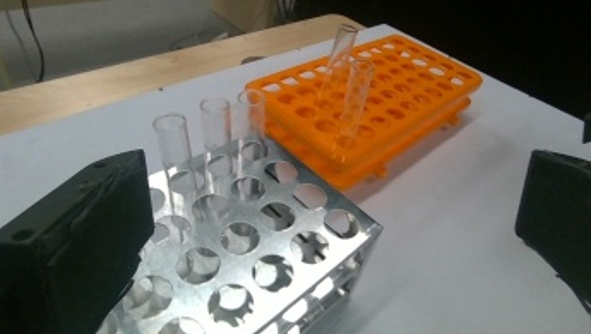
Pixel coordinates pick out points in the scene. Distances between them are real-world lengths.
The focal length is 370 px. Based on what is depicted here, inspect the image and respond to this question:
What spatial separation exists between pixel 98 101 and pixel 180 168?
255 mm

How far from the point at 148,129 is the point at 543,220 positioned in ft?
1.045

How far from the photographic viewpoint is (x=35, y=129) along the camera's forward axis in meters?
0.316

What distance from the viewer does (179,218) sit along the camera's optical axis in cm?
18.0

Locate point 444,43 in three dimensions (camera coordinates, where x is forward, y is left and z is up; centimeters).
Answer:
(116.2, -47.1, 39.1)

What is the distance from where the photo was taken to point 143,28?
1.950 metres

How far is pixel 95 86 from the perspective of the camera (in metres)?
0.406

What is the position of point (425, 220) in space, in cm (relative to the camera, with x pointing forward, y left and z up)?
(30.4, -10.6, -4.3)

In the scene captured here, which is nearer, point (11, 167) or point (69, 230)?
point (69, 230)

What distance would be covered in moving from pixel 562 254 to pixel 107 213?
0.096m

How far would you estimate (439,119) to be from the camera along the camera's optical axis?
1.239 feet

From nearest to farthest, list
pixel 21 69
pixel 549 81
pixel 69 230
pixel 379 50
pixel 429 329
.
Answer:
pixel 69 230, pixel 429 329, pixel 379 50, pixel 549 81, pixel 21 69

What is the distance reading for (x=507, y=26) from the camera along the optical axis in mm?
996

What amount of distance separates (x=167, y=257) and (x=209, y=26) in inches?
83.36

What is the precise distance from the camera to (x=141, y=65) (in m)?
0.450

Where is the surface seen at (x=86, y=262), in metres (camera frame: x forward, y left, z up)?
(0.064, 0.036, -0.017)

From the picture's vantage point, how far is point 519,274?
0.908 ft

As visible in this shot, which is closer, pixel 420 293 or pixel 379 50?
pixel 420 293

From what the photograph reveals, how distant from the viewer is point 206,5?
7.367 feet

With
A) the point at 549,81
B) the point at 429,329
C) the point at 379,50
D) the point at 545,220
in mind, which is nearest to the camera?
the point at 545,220

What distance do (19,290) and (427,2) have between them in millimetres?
1312

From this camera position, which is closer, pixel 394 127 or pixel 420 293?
pixel 420 293

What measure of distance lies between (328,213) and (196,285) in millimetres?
75
